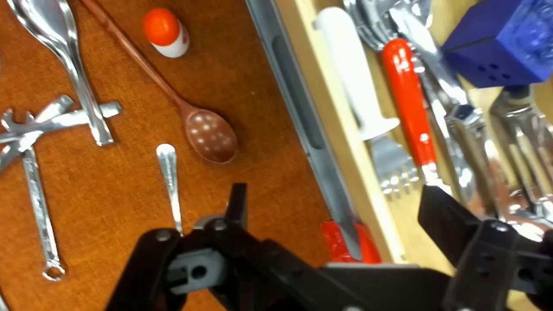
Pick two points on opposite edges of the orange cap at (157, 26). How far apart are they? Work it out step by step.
True span ≈ 2.7 cm
Edges: (143, 26), (179, 26)
Span in the image = 179 - 143 = 36 px
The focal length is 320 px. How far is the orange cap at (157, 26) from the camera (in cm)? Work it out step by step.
Distance = focal length · true span / span in the image = 320 · 2.7 / 36 = 24.0 cm
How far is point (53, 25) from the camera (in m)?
0.276
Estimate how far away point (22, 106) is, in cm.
29.4
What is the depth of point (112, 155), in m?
0.309
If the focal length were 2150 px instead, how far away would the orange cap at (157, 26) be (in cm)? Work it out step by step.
Distance = focal length · true span / span in the image = 2150 · 2.7 / 36 = 161.2 cm
